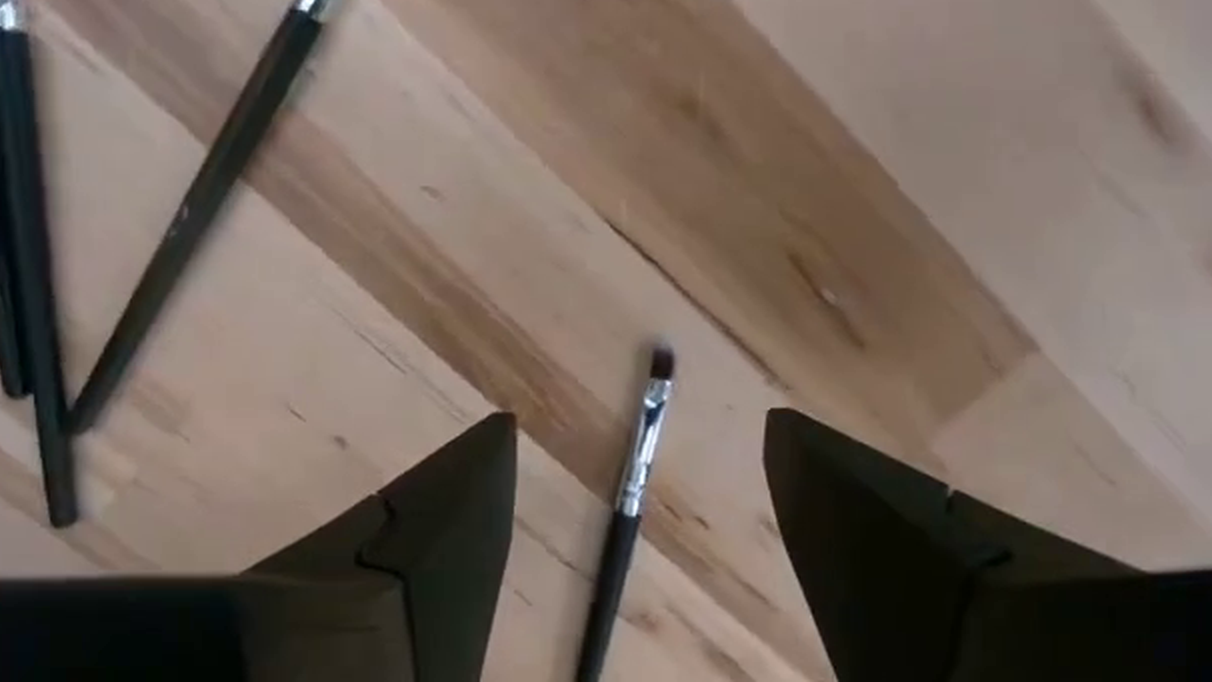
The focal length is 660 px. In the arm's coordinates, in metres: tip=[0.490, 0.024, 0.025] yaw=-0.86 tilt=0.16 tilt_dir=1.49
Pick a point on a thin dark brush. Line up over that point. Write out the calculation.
Thin dark brush: pixel (631, 487)
Spot straight below the gripper: (659, 379)
Gap right in the image ~ -0.006 m
Gap up in the image ~ -0.025 m
Image right, in the arm's axes = (cos(yaw), sin(yaw)) = (cos(-0.86), sin(-0.86)) = (0.652, -0.758)
Image up, in the arm's axes = (-sin(yaw), cos(yaw)) = (0.758, 0.652)
Move = gap right * image right + gap up * image up = -0.006 * (0.652, -0.758) + (-0.025) * (0.758, 0.652) = (-0.023, -0.012) m
Goal = tip + move = (0.490, 0.024) + (-0.023, -0.012) = (0.467, 0.012) m
Distance to move = sqrt((-0.023)**2 + (-0.012)**2) = 0.026 m
Already lined up (within 0.02 m)? 0.026 >= 0.02, so no
